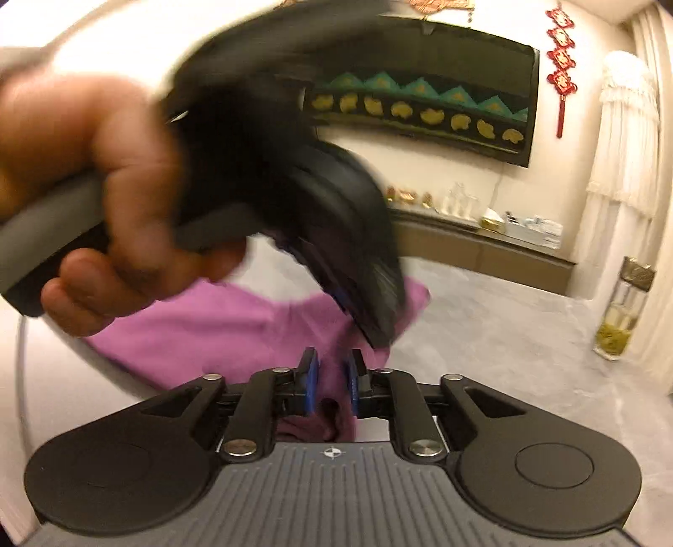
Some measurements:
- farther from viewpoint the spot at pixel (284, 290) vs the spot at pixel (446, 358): the spot at pixel (284, 290)
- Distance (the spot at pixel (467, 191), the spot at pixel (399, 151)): 1.6 feet
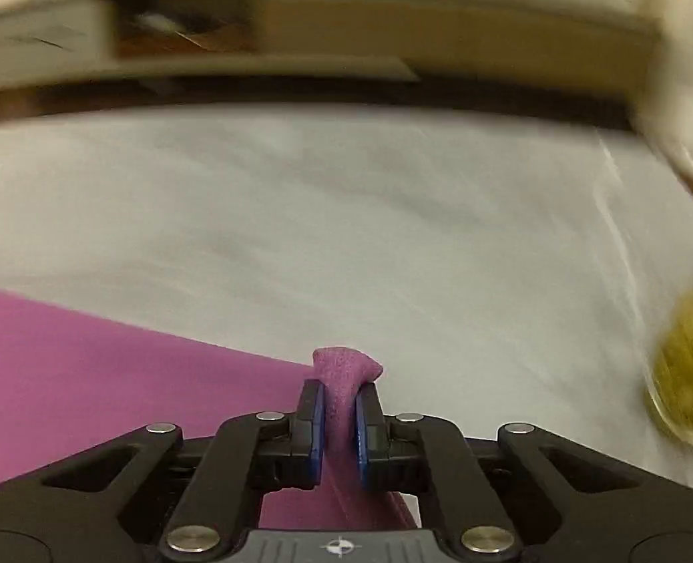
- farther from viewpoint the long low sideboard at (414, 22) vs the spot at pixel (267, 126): the long low sideboard at (414, 22)
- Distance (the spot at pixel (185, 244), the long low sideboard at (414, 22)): 3.7 feet
